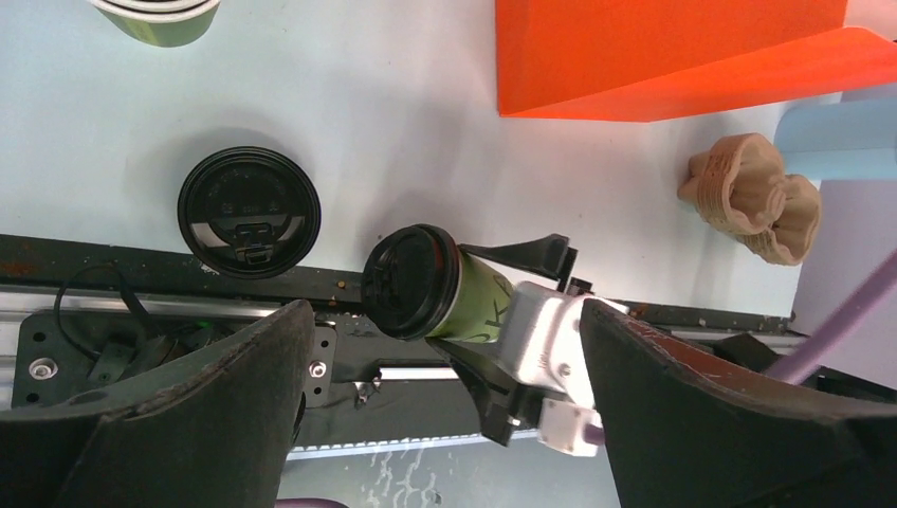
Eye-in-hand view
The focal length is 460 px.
- How far is the orange paper bag near (637, 60) from my fingertips? Measure in centimeters.
- 23.0 centimetres
- Is the olive-green cup near (434, 293) positioned less than 10 centimetres from the arm's fingertips?
- no
- Along the gripper's axis, how far is the black lid near (248, 201) ahead of the jaws? Measure in centimeters.
- 15.4 centimetres
- Tell me the sideways offset of the black lid near (248, 201) relative to the end effector. Measure in centimeters.
- left by 14.2 centimetres
